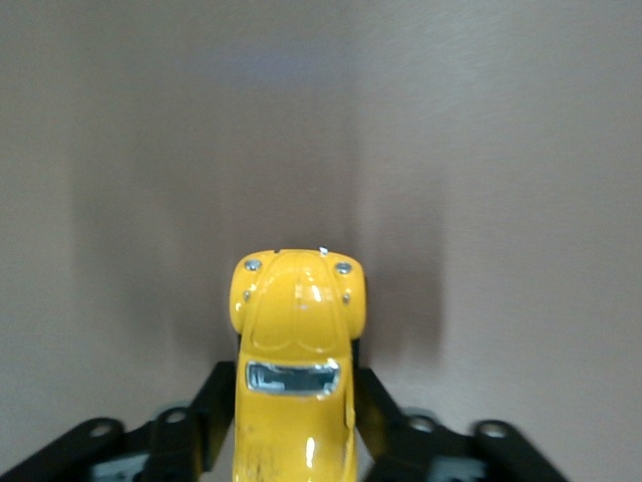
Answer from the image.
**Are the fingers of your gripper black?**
Yes, mostly black

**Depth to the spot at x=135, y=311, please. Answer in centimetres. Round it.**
~15 cm

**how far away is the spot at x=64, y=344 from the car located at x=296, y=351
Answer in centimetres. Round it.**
~10 cm

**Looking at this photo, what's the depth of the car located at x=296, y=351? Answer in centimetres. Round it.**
~12 cm

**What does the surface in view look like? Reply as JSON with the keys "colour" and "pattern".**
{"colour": "grey", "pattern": "plain"}

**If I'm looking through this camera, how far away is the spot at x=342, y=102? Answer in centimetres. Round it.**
~14 cm

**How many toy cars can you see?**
Just one

